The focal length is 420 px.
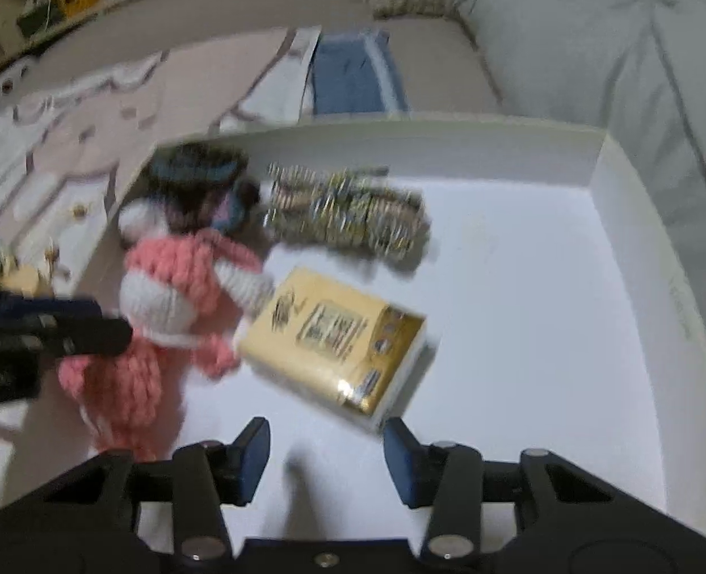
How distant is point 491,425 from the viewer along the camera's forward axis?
0.184 m

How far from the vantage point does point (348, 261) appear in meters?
0.245

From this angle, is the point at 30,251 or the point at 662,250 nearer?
the point at 662,250

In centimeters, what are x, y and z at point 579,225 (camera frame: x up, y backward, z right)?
(4.3, -25.1, 15.0)

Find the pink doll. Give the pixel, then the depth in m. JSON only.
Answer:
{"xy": [162, 303], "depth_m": 0.190}

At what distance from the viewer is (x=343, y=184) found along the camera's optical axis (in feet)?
0.730

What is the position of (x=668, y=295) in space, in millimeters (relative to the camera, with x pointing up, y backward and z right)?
(0, -175, 165)

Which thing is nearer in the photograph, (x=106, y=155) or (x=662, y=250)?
(x=662, y=250)

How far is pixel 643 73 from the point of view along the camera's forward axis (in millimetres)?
221

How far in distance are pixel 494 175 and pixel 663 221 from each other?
4.70 inches

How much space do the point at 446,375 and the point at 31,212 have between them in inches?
15.85

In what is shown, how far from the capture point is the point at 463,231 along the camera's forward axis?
252 millimetres

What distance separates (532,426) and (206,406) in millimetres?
162

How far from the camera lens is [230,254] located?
225mm

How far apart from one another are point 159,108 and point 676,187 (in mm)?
463

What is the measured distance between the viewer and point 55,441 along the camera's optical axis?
0.547ft

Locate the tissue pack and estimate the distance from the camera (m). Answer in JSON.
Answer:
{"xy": [333, 339], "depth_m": 0.187}

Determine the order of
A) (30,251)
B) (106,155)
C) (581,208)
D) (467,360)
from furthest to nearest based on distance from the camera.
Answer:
(106,155) > (30,251) > (581,208) > (467,360)

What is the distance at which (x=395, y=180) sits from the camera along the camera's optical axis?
28.2 centimetres
